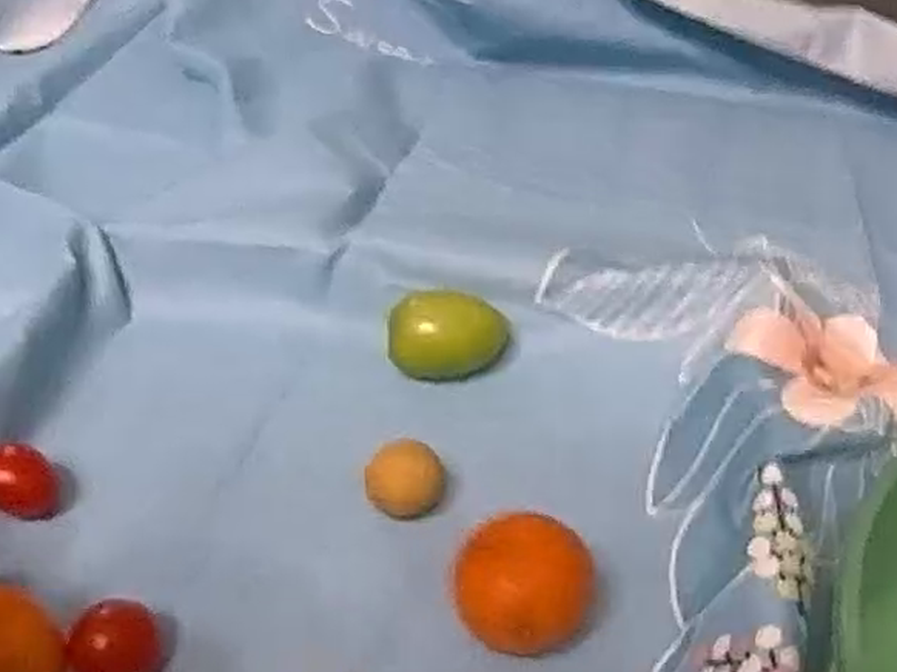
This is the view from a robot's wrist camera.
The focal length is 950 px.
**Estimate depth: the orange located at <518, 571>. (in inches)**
10.4

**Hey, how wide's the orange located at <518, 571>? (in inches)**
1.6

